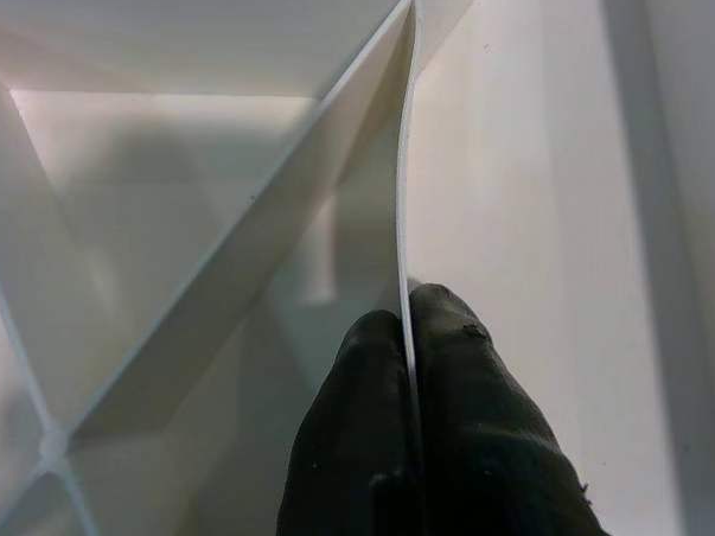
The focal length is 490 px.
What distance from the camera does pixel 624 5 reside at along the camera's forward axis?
124 millimetres

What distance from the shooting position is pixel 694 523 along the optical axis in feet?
0.323

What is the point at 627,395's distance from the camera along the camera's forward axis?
0.105 meters

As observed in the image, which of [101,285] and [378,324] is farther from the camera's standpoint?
[101,285]

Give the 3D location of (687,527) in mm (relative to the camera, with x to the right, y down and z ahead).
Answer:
(67, 53, 98)

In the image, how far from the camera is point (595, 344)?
10.8 cm

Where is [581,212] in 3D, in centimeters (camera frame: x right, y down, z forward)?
(5.3, -1.3, 11.4)

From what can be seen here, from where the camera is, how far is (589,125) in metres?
0.119

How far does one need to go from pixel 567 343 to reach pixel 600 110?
0.059 m

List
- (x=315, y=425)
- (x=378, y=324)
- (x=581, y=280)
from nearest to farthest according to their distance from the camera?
(x=315, y=425) < (x=378, y=324) < (x=581, y=280)

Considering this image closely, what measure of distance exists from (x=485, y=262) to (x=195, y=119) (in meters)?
0.086

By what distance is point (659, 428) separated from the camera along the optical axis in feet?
0.339

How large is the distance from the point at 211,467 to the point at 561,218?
9.8cm

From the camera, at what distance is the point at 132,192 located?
12.6cm

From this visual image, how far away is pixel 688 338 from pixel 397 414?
0.272 feet

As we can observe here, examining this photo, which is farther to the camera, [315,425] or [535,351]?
[535,351]

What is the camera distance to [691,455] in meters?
0.102

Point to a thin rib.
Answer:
(402, 155)
